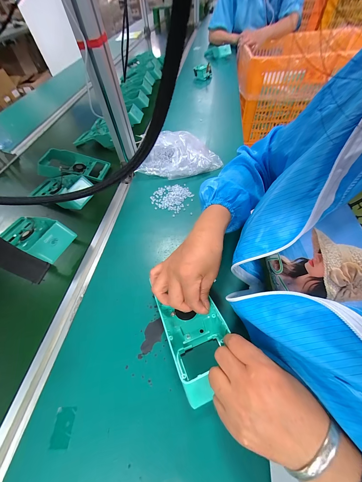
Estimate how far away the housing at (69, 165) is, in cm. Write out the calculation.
Edges: (38, 162), (110, 168)
True size ≈ 21.1 cm
Apparent size = √((110 - 38)² + (168 - 162)²) = 72 px
Focal length ≈ 190 px
Distance from the camera = focal length · true size / apparent size = 190 · 21.1 / 72 = 55.7 cm
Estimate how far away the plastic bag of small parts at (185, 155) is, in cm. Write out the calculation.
Edges: (140, 166), (222, 166)
True size ≈ 23.0 cm
Apparent size = 222 - 140 = 82 px
Distance from the camera = focal length · true size / apparent size = 190 · 23.0 / 82 = 53.3 cm
